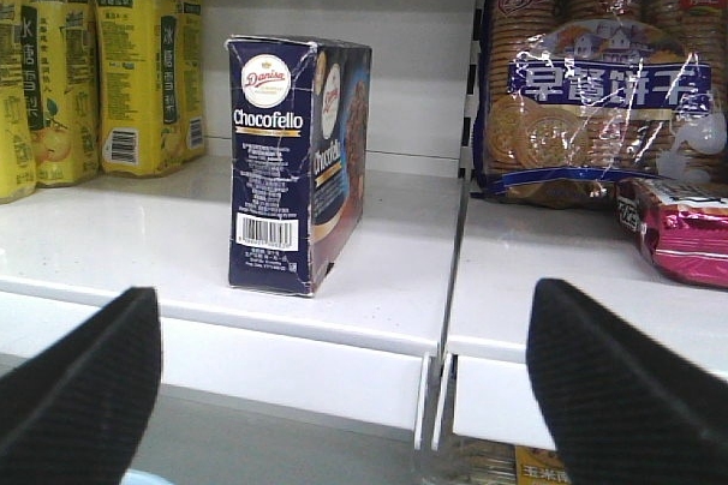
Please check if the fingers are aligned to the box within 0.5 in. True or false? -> False.
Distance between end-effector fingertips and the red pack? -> Roughly 9.7 in.
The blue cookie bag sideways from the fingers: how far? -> 7.5 in to the right.
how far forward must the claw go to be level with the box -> Roughly 6.1 in.
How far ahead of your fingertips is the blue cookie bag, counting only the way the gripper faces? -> Roughly 13.1 in.
